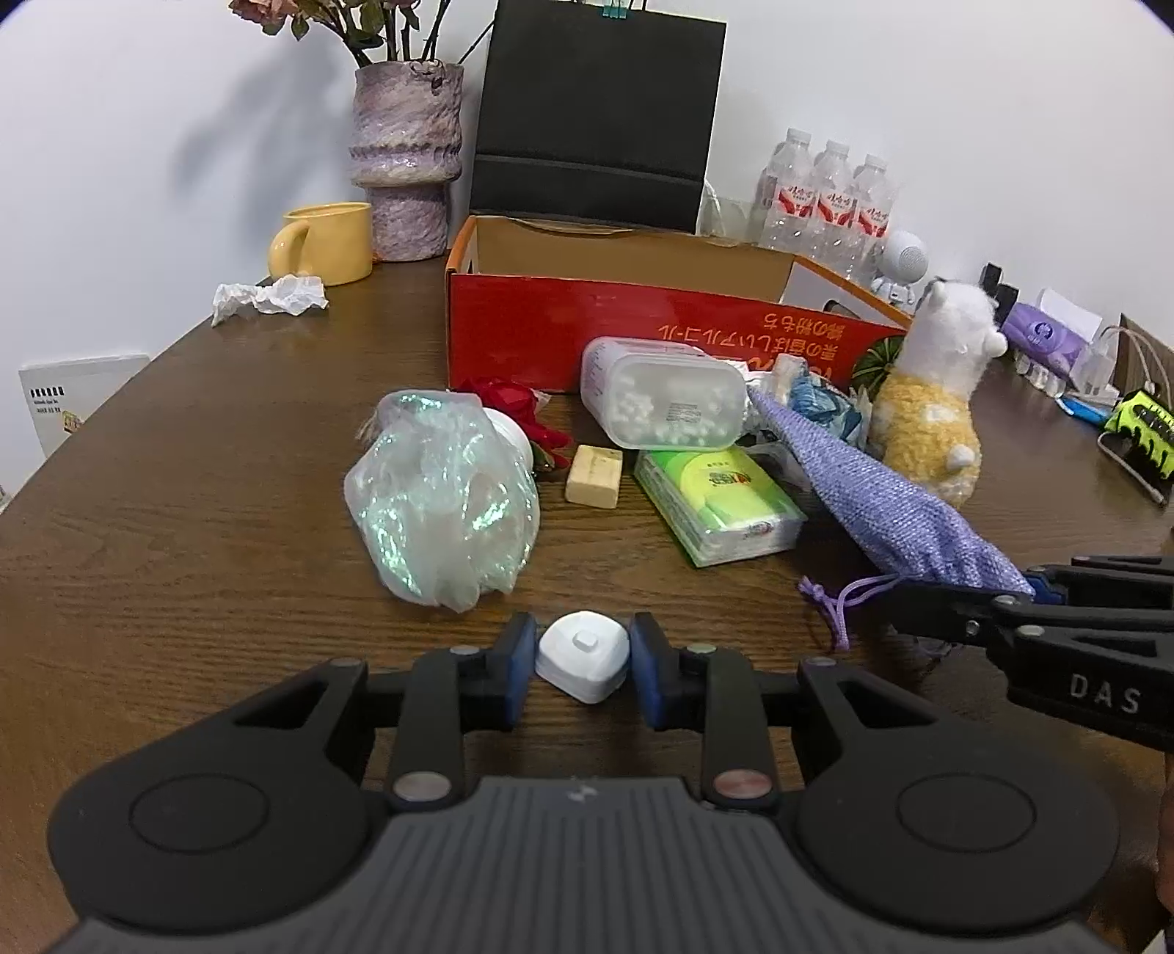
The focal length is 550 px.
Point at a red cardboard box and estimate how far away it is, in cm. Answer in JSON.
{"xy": [661, 331], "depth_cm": 30.3}
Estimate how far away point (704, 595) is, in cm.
20.3
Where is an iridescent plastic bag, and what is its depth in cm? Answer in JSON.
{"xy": [448, 500], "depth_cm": 15.4}
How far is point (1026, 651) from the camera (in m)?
0.106
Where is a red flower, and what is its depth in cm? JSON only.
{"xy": [514, 404], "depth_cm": 23.0}
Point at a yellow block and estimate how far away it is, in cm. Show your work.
Pixel: (595, 475)
Edge pixels: (568, 473), (620, 480)
Size in the image = √((620 - 568)² + (480 - 473)²) = 52 px
Actual size ≈ 2.3 cm
Depth = focal length · actual size / size in the image = 550 · 2.3 / 52 = 24.3 cm
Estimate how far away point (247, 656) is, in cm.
15.5
